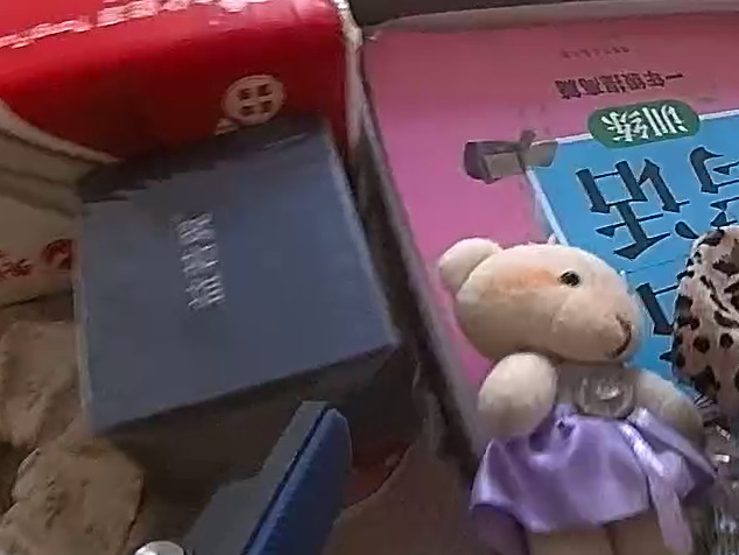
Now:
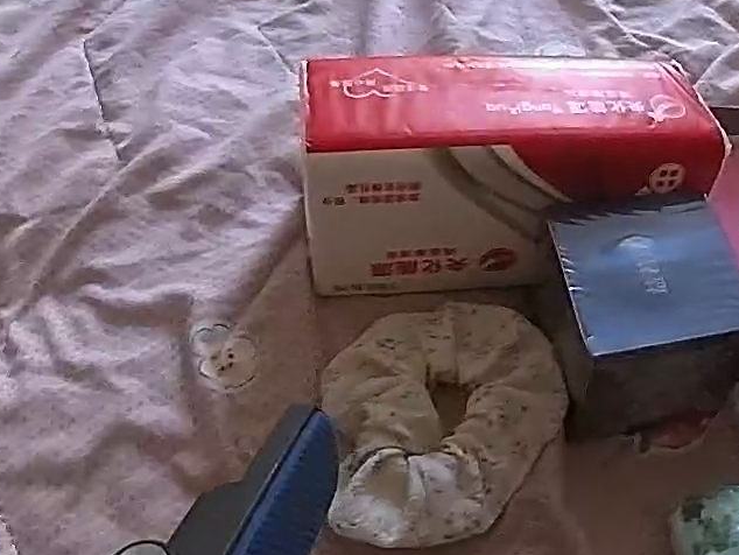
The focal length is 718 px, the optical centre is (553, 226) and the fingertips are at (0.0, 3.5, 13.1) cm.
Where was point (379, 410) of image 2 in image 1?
out of view
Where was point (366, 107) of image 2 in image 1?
out of view
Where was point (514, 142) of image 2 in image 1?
[4, 93]
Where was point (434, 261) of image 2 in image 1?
out of view
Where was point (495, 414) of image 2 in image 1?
[41, 496]
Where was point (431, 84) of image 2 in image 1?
out of view
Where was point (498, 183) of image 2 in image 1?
[4, 156]
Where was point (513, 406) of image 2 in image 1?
[69, 480]
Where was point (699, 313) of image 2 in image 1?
[274, 336]
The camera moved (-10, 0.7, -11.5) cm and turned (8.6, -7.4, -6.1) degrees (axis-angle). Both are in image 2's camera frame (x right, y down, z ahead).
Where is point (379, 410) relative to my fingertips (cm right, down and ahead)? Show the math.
Same point in image 1: out of view, so can't triangulate
Estimated depth ≈ 24.7 cm
Right of the camera ≈ -6.3 cm
Down from the camera ≈ 6.6 cm
Offset = (right, down, depth) − fingertips = (-6.3, 6.6, 24.7) − (0.0, 3.5, 13.1) = (-6.3, 3.1, 11.6) cm
Between the fingers? no
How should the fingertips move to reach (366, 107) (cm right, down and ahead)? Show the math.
Same point in image 1: out of view, so can't triangulate
Estimated depth ≈ 27.1 cm
Right of the camera ≈ -7.3 cm
Down from the camera ≈ -4.6 cm
Offset = (right, down, depth) − fingertips = (-7.3, -4.6, 27.1) − (0.0, 3.5, 13.1) = (-7.3, -8.1, 14.0) cm
Between the fingers? no
